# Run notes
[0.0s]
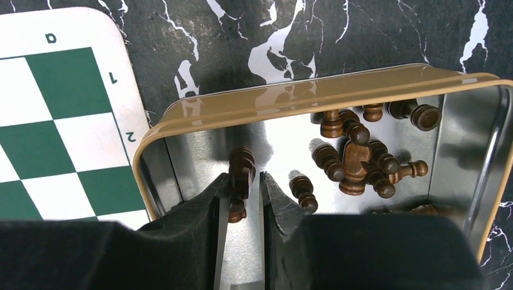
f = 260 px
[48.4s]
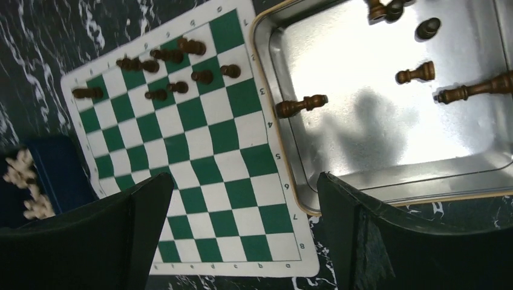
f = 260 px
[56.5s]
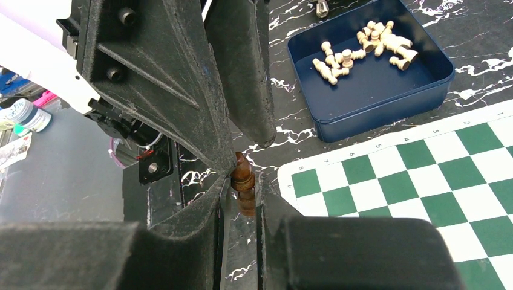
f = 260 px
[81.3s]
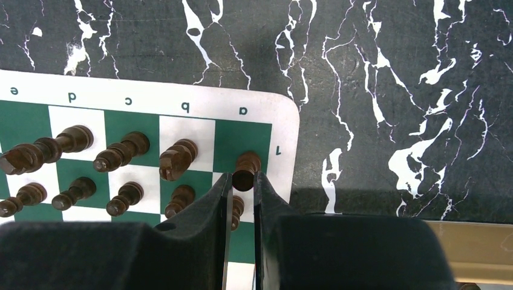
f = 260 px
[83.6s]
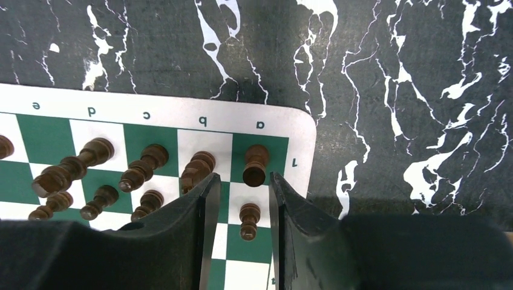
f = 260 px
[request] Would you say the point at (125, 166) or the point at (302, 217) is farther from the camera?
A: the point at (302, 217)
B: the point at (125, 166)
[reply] B
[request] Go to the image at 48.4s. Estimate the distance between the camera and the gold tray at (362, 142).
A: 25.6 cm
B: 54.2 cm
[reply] A
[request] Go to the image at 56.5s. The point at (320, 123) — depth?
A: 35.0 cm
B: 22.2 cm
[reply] A
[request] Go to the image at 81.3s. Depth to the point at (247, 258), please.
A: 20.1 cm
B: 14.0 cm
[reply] A
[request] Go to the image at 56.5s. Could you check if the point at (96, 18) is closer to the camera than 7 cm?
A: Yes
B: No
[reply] B
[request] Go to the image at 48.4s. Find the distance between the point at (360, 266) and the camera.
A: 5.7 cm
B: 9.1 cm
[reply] B
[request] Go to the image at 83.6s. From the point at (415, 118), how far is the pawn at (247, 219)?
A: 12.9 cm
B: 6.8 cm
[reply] A
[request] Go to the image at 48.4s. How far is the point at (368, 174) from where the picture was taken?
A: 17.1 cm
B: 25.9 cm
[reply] B
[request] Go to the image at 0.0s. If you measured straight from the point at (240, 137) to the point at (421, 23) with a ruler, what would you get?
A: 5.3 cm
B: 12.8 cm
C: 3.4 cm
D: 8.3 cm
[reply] B
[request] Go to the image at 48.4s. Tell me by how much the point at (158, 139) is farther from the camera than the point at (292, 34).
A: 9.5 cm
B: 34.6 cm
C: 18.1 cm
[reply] A
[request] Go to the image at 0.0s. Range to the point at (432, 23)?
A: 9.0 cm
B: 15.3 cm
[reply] B
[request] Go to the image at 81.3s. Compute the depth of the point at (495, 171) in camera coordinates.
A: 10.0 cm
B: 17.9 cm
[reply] B
